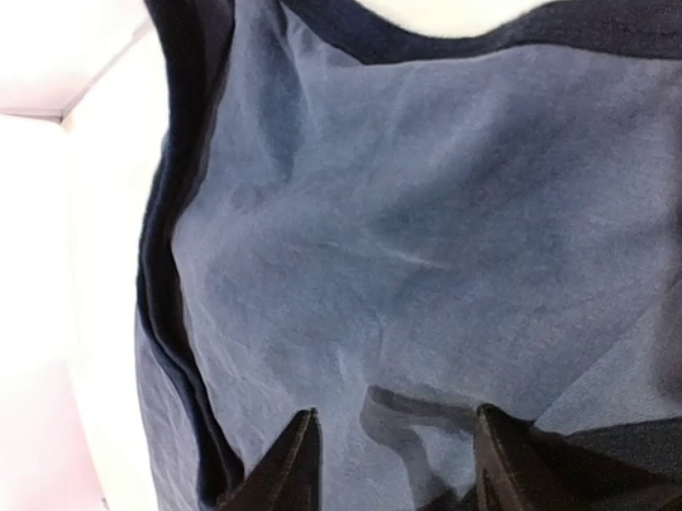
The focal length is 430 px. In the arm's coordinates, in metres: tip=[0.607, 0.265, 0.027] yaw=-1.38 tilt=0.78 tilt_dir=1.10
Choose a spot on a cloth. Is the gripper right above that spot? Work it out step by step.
Cloth: at (429, 196)
Spot straight below the gripper: (427, 411)
Error right in the image: about 0.002 m
Error up in the image: about 0.055 m
Image right, in the arm's axes = (cos(yaw), sin(yaw)) = (cos(-1.38), sin(-1.38)) = (0.190, -0.982)
Image up, in the arm's axes = (-sin(yaw), cos(yaw)) = (0.982, 0.190)
Move = error right * image right + error up * image up = 0.002 * (0.190, -0.982) + 0.055 * (0.982, 0.190) = (0.054, 0.008) m
Target = tip + move = (0.607, 0.265) + (0.054, 0.008) = (0.661, 0.273) m
Length of the move = sqrt(0.054^2 + 0.008^2) = 0.055 m
Lined up (within 0.02 m)? 0.055 >= 0.02, so no
